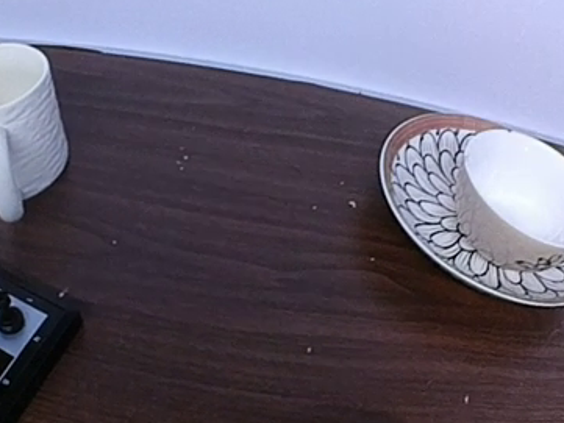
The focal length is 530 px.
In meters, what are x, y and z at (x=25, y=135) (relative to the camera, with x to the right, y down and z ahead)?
(-0.171, -0.053, 0.326)

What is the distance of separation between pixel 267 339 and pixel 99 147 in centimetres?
21.3

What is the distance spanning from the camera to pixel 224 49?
53.7 centimetres

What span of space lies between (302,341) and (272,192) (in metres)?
0.129

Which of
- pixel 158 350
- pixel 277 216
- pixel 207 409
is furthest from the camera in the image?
pixel 277 216

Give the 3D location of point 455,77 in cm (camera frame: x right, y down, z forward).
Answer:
(18.5, -14.4, 53.5)

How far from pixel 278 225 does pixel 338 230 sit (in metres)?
0.044

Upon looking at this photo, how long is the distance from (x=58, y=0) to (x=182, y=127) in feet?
0.734

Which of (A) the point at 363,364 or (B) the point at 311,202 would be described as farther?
(B) the point at 311,202

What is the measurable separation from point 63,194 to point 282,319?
0.186 meters

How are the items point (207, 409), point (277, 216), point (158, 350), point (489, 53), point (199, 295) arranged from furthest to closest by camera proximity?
point (489, 53), point (277, 216), point (199, 295), point (158, 350), point (207, 409)

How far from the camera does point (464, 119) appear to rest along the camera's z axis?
0.460 metres

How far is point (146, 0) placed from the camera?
0.500 meters

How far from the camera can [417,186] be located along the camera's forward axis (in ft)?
1.382

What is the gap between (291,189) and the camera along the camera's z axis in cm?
41.2

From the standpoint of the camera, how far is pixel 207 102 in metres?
0.473

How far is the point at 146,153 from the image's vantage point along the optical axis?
414 mm

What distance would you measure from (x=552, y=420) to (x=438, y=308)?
0.114 m

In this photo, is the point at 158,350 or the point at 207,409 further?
the point at 158,350

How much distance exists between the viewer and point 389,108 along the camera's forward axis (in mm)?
516

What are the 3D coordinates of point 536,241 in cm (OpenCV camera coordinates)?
(16.4, 1.8, 31.5)

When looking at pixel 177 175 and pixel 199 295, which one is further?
pixel 177 175

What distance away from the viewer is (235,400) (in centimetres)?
28.6
